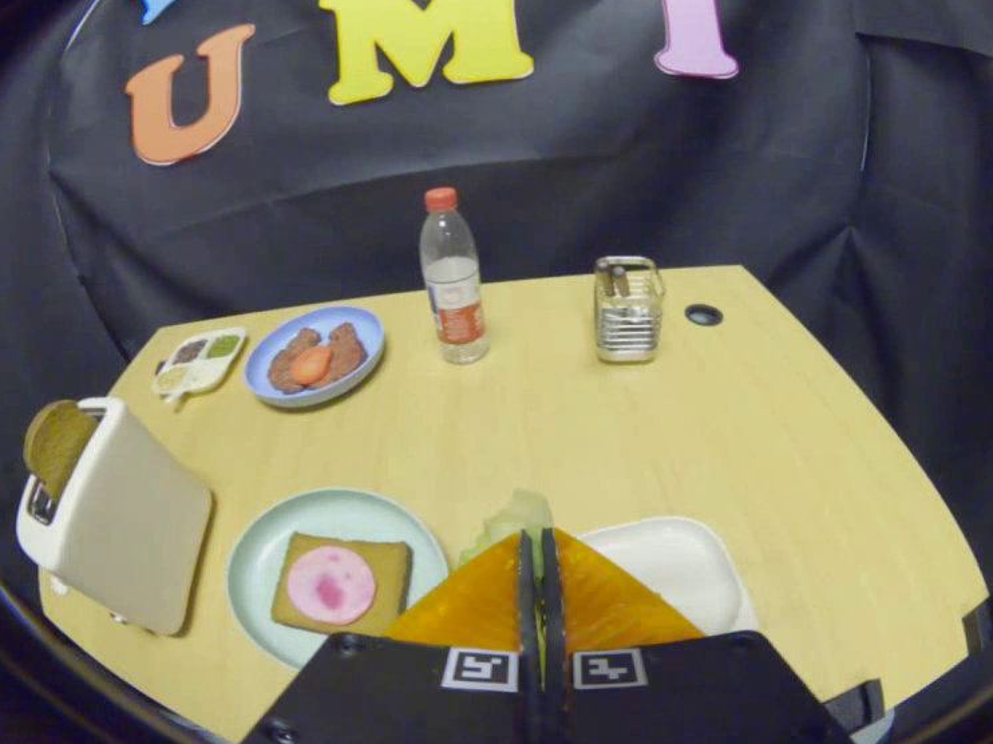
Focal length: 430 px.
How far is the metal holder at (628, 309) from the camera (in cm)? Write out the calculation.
Real size ≈ 7.7 cm
Opposite edges: (594, 309), (661, 309)
Size in pixels = 661 − 594 = 67 px
Distance from the camera = focal length × real size ÷ size in pixels = 430 × 7.7 ÷ 67 = 49.4 cm
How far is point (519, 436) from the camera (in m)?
0.413
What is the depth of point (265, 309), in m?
0.730
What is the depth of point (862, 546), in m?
0.255
